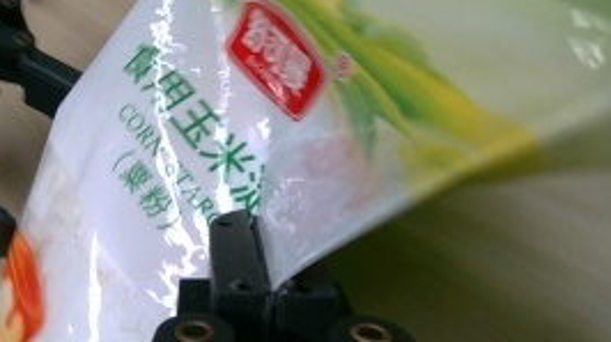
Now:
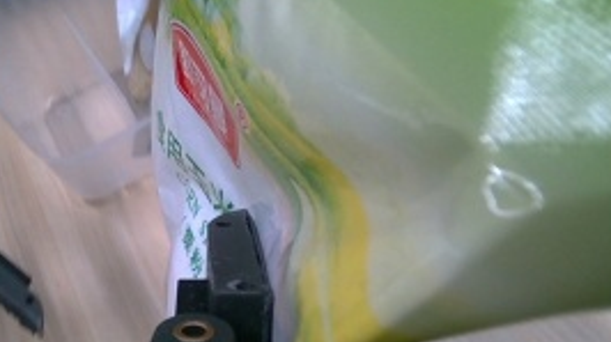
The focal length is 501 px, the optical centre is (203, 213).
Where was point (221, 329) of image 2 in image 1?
on the gripper
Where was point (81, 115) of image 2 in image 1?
out of view
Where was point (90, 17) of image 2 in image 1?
out of view
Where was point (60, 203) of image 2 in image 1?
out of view
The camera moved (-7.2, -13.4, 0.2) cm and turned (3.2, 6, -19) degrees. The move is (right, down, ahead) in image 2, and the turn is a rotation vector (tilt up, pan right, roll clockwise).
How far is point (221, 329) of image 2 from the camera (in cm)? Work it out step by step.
Same point in image 1: it moves with the camera, so can't triangulate
Depth ≈ 7.1 cm
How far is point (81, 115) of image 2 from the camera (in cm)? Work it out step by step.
Same point in image 1: out of view, so can't triangulate
Depth ≈ 39.0 cm
